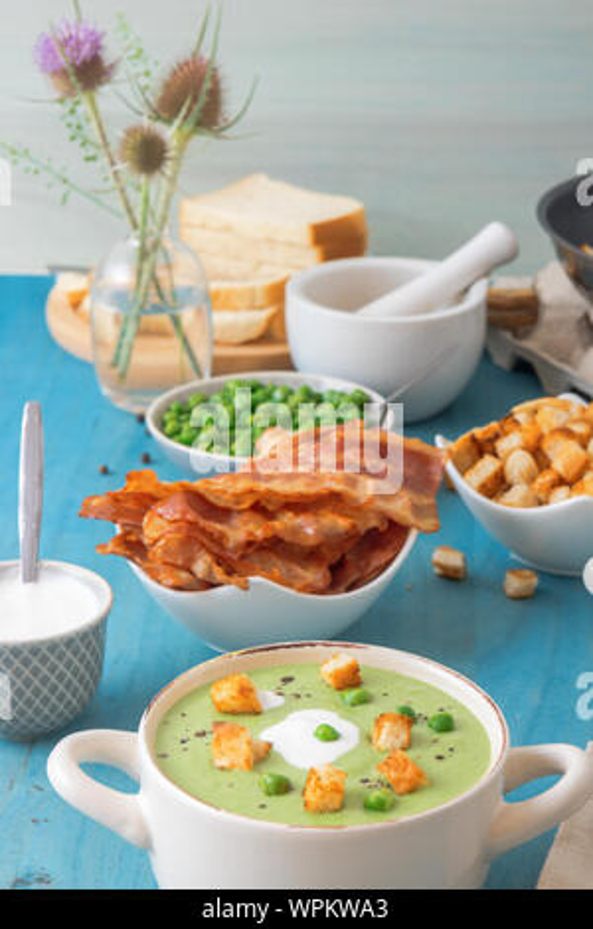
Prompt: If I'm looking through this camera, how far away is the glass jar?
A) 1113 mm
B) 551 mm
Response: A

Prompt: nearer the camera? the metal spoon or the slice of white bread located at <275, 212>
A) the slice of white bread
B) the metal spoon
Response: B

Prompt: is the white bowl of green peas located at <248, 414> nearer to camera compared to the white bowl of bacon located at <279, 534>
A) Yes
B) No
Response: B

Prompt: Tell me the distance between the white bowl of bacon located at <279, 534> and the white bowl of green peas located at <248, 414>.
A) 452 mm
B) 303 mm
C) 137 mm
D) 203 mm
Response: D

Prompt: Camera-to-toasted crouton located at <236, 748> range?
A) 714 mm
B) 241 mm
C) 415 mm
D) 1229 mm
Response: A

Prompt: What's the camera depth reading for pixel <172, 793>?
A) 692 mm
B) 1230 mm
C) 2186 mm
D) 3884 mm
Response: A

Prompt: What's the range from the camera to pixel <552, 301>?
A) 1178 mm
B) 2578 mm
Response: A

